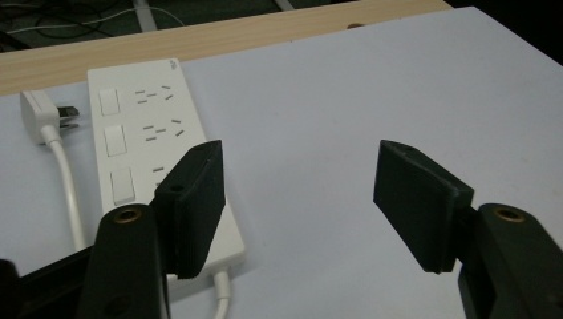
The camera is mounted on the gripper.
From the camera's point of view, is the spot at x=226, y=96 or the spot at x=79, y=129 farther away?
The spot at x=226, y=96, it's more distant.
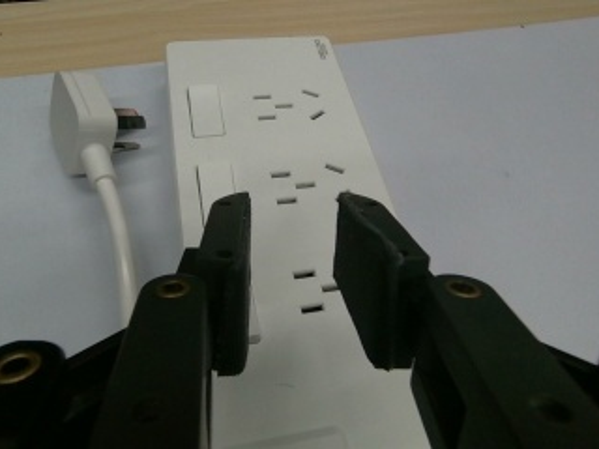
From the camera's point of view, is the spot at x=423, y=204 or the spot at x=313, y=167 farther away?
The spot at x=423, y=204, it's more distant.
